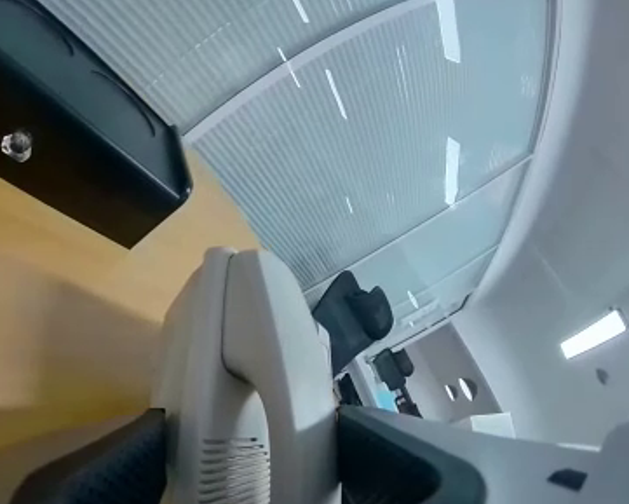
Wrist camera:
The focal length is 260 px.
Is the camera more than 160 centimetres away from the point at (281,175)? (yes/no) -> No.
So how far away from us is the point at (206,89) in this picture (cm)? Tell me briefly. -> Approximately 61.9 centimetres.
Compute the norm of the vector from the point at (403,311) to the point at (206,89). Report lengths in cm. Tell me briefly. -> 265.6 centimetres
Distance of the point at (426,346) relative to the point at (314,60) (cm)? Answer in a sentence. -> It's about 522.3 centimetres.
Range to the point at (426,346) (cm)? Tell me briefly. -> Somewhere near 485.1 centimetres.
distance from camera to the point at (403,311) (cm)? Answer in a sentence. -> It's about 273.9 centimetres away.
